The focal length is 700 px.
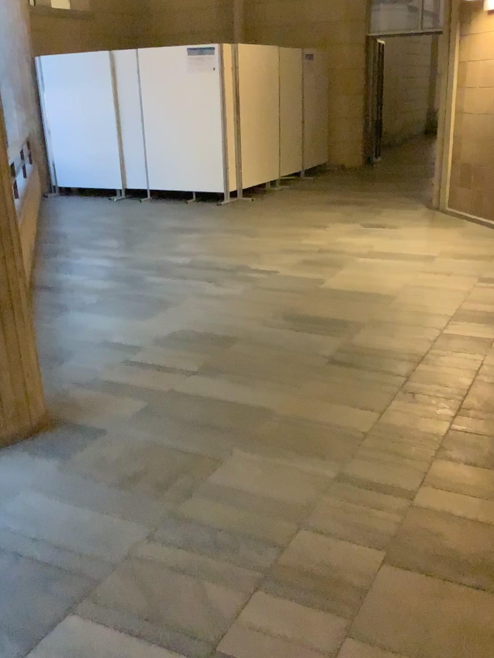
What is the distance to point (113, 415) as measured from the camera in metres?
3.25

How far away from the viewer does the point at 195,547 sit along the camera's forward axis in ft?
7.55

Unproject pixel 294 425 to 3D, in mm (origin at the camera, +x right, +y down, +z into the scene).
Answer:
(213, 431, 3123)

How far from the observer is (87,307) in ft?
15.7

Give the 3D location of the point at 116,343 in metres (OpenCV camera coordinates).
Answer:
(-0.77, 0.08, 4.16)

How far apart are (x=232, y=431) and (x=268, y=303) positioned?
186 centimetres

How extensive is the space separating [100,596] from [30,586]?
0.74 feet

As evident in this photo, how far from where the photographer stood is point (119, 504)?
2.55 metres

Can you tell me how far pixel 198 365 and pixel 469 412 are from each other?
4.66 ft

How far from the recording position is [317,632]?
75.3 inches

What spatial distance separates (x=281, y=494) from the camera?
259 centimetres

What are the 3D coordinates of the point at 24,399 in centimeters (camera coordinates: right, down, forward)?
(-97, 31, 305)

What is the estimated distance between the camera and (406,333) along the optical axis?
13.9 ft

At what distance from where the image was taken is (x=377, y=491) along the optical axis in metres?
2.59

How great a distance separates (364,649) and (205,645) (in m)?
0.42

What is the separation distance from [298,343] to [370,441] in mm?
1233

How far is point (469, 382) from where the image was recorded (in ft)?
11.5
